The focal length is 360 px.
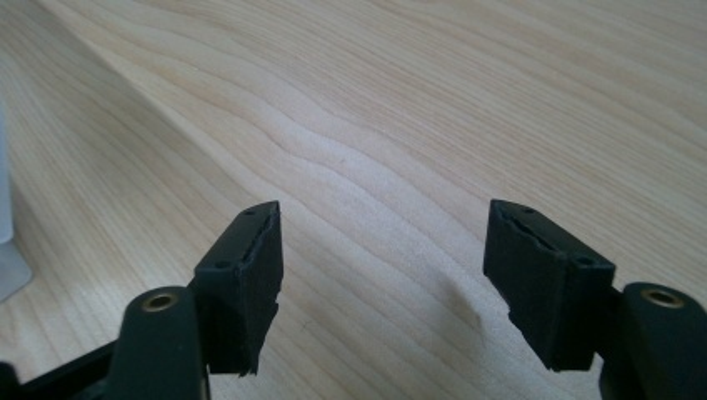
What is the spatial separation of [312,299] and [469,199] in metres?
0.068

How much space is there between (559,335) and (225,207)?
11.2 centimetres

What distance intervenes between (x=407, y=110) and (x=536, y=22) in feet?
0.317

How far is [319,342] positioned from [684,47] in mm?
221

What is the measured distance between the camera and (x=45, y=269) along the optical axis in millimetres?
124

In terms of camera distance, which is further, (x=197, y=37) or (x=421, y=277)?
(x=197, y=37)

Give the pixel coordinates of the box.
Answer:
[5, 250]

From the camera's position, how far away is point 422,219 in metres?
0.131

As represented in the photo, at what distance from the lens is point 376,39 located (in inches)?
7.29

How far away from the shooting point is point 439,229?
0.423 feet

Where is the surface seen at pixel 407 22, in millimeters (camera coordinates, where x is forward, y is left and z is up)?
(192, -29, 94)

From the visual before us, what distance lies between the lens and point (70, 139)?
0.155 metres

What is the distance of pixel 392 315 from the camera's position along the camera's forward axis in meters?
0.114

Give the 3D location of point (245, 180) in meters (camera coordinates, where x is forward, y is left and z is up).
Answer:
(0.141, 0.042, 0.007)

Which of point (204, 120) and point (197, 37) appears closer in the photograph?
point (204, 120)

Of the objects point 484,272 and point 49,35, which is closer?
point 484,272

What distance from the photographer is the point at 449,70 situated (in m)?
0.172

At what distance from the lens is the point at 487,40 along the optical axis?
0.183 meters
